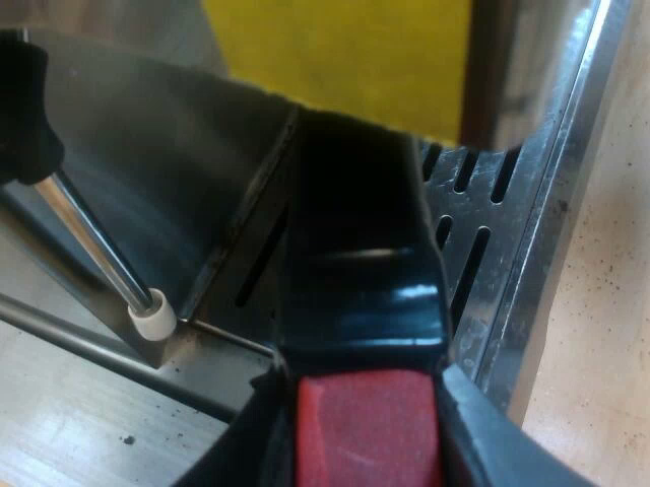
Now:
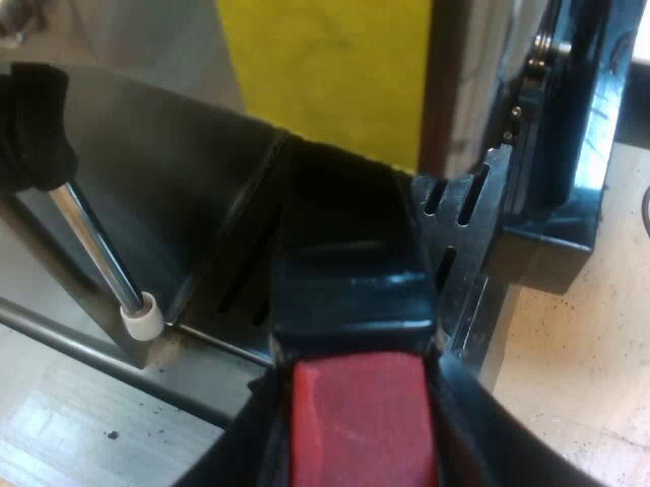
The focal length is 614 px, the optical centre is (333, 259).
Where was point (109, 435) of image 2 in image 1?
[125, 441]
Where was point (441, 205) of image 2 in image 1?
[472, 181]
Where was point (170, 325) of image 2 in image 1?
[184, 321]
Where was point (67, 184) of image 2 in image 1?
[54, 175]
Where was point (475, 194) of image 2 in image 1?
[510, 167]
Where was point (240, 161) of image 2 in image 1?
[252, 143]
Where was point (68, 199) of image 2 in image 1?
[56, 192]
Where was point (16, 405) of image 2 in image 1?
[28, 410]
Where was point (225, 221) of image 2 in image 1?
[240, 208]
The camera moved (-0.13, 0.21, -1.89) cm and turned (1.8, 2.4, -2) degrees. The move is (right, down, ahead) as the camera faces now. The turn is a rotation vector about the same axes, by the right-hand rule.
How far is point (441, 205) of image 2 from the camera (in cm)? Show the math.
Match in image 1: (472, 181)
Lens distortion: small
With the camera's turn undone = (472, 181) rotated by (-1.8, -2.4, 2) degrees = (447, 205)
Disparity in x = 447 - 441 = 6 px, too small to triangulate
Depth: about 28.2 cm
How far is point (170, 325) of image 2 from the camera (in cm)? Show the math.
Match in image 1: (184, 321)
Lens distortion: small
With the camera's turn undone = (184, 321) rotated by (-1.8, -2.4, 2) degrees = (153, 336)
Disparity in x = 153 - 170 = -17 px
Pixels from centre = 153 - 333 = -180 px
Depth = (focal length * move right - pixels from centre * move ahead) / disparity = (614 * (-0.13) - (-180) * (-1.89)) / (-17) = (-79.82 - 340.2) / (-17) = -420.02 / (-17) = 24.7 cm
